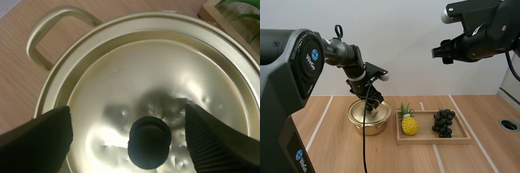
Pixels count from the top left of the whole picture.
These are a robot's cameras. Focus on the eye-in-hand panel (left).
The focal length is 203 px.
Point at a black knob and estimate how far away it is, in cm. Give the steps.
Position in the image: (149, 142)
Endpoints: (145, 168), (153, 116)
Size in pixels = √((153 - 145)² + (168 - 116)²) = 53 px
Real size ≈ 3.2 cm
Distance = focal length · real size / size in pixels = 203 · 3.2 / 53 = 12.3 cm
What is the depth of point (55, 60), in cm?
22.2
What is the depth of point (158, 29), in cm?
14.3
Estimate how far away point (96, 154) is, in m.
0.142
